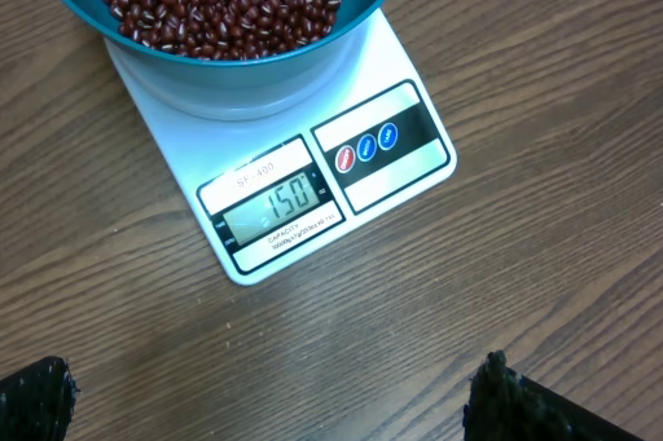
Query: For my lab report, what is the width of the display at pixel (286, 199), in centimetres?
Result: approx. 2.0 cm
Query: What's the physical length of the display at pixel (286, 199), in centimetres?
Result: approx. 5.1 cm
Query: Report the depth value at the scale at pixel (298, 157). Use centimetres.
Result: approx. 23.7 cm
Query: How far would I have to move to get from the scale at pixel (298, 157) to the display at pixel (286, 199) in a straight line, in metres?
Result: approx. 0.025 m
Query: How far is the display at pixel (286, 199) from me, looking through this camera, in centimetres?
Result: approx. 23.7 cm
